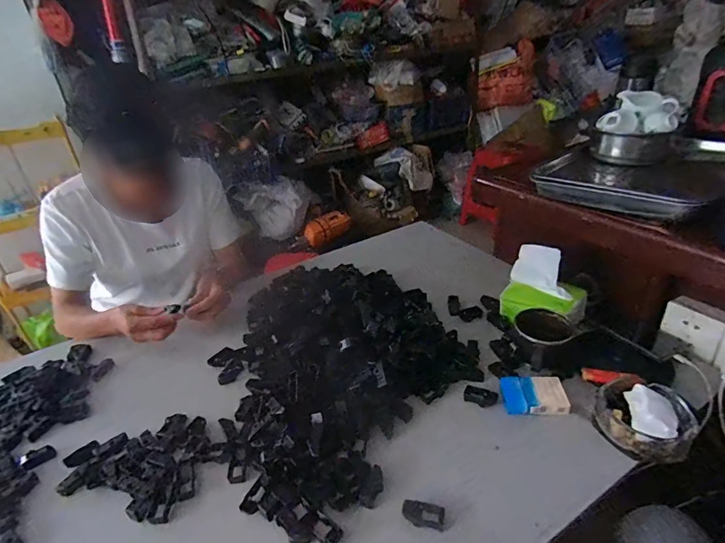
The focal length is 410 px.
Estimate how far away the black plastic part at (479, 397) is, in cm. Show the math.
Opposite edges: (463, 390), (498, 401)
Physical span ~ 5.7 cm
Span in pixels = sqrt((498 - 463)**2 + (401 - 390)**2) = 37 px
Distance = focal length * physical span / span in pixels = 410 * 5.7 / 37 = 63.2 cm
